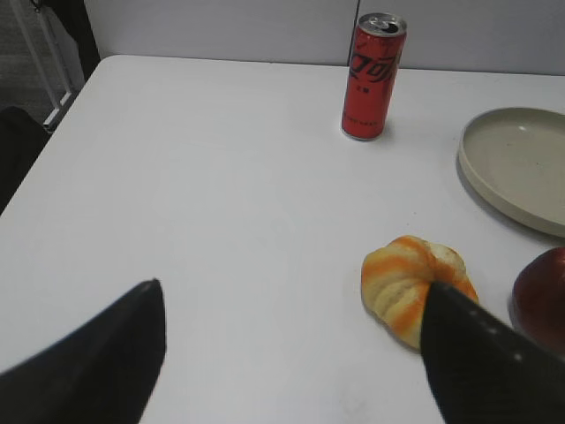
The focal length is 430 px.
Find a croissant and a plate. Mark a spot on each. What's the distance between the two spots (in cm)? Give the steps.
Croissant: pixel (413, 287), depth: about 31.5 cm
Plate: pixel (520, 167), depth: about 49.7 cm
Difference across the image: about 20.1 cm
Depth difference = 49.7 - 31.5 = 18.2 cm
Distance = sqrt(difference across the image^2 + depth difference^2) = sqrt(20.1^2 + 18.2^2) = 27.1 cm
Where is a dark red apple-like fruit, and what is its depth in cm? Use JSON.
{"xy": [544, 299], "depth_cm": 31.2}
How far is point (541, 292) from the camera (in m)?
0.315
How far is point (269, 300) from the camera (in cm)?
36.6
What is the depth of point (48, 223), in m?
0.419
